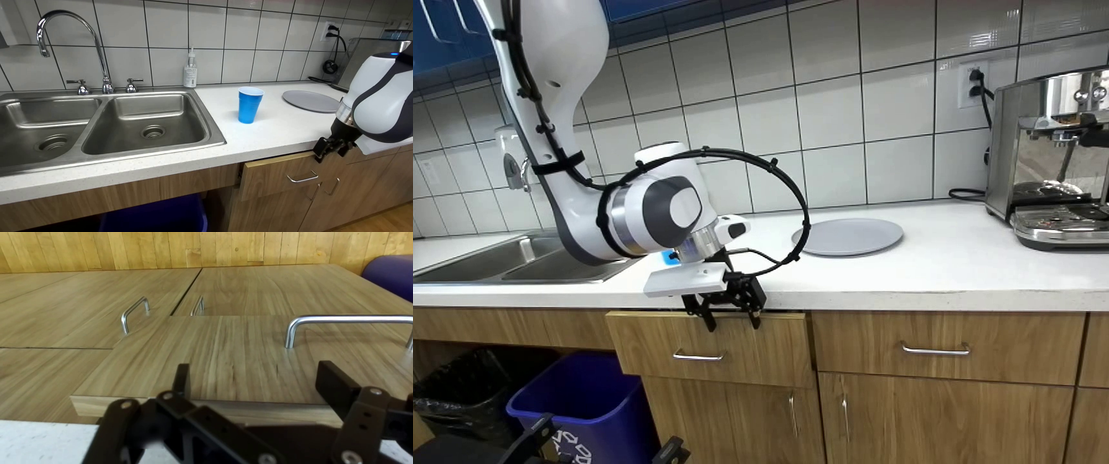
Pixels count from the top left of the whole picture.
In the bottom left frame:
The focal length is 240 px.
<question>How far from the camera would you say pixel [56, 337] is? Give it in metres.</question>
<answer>About 0.372 m</answer>
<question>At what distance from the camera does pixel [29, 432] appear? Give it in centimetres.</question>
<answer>About 16.2 cm</answer>
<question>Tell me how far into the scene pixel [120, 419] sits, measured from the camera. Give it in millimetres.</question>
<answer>About 95 mm</answer>
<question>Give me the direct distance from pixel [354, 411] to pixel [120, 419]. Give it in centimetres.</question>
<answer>About 9.2 cm</answer>
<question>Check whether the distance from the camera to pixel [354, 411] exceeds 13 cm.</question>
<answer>No</answer>
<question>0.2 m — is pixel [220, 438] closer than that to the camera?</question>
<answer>Yes</answer>
